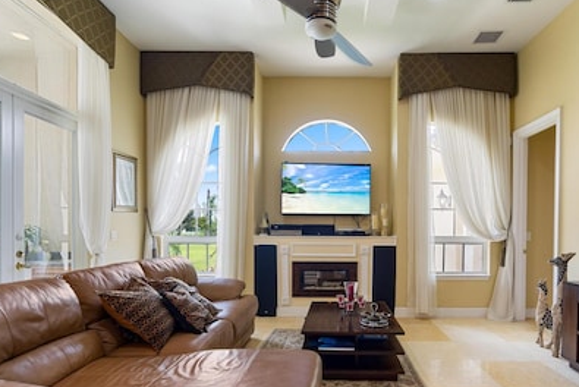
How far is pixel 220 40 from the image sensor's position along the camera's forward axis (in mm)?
4792

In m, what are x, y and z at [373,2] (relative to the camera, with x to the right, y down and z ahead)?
(0.79, -1.71, 3.69)

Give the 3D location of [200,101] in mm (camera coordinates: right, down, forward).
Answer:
(-1055, -1090, 5101)

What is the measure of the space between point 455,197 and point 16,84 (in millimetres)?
4420

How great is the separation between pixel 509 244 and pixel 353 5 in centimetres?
327

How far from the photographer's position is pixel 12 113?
3.24m

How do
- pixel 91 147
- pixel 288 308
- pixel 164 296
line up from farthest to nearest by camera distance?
pixel 288 308 → pixel 91 147 → pixel 164 296

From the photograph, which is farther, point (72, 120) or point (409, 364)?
point (72, 120)

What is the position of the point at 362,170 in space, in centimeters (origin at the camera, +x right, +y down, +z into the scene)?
(102, -29, 527)

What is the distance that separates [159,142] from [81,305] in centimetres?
303

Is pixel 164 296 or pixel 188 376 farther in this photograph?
pixel 164 296

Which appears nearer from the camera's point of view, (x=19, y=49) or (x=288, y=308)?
(x=19, y=49)

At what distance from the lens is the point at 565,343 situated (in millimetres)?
2976

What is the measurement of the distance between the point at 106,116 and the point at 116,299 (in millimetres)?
2294

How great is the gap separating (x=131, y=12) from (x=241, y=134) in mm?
1609

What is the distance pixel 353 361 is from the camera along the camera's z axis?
116 inches

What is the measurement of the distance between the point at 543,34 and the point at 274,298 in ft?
14.0

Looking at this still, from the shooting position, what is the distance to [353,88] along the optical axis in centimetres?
556

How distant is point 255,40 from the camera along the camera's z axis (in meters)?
4.68

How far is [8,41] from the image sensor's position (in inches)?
127

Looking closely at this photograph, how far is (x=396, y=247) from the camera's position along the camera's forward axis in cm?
482

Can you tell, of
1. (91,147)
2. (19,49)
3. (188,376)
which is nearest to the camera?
(188,376)

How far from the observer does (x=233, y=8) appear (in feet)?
13.3
